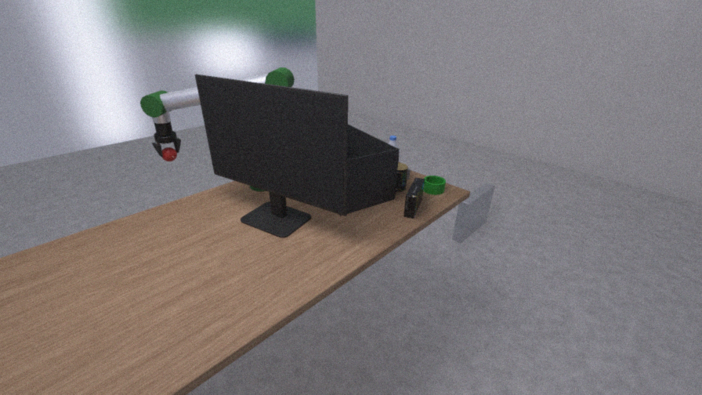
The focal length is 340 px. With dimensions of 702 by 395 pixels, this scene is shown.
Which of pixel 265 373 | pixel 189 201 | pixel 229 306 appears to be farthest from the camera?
pixel 265 373

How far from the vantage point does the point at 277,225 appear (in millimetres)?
1194

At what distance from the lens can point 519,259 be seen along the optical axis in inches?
99.58

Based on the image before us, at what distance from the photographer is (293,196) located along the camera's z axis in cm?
114.3

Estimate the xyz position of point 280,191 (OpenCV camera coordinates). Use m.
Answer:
(-0.246, -0.020, 1.167)

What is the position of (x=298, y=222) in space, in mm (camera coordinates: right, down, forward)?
(-191, 89, 1214)

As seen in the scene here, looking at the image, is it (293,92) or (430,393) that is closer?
(293,92)

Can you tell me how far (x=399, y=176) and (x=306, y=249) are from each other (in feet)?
1.766

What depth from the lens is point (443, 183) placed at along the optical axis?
142.1 centimetres

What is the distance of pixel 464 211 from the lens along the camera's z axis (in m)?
2.567

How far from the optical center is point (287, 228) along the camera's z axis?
1177mm

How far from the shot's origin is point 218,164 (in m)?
1.283

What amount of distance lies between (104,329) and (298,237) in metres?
0.563

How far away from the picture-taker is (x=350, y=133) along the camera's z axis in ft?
5.126

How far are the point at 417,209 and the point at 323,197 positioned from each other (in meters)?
0.417

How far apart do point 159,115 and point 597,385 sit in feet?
7.751

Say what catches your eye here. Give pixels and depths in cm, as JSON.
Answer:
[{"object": "monitor", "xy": [278, 146], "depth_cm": 108.3}, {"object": "box", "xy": [414, 197], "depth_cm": 122.2}]

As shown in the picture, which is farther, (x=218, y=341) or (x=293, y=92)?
(x=293, y=92)
